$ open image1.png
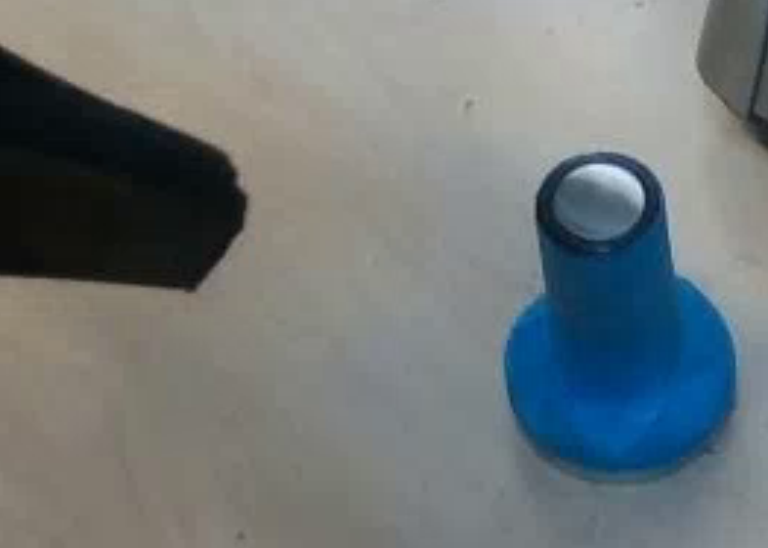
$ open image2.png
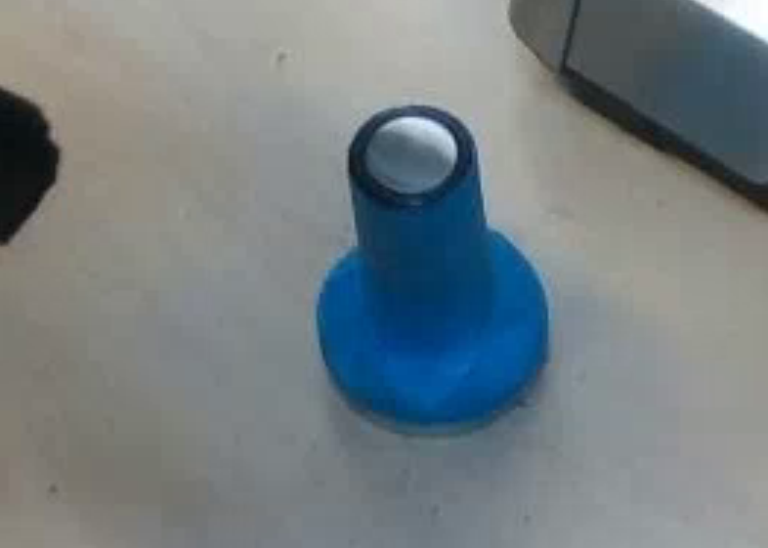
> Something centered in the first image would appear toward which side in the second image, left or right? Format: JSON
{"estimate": "left"}
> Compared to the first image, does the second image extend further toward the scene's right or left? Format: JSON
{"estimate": "right"}
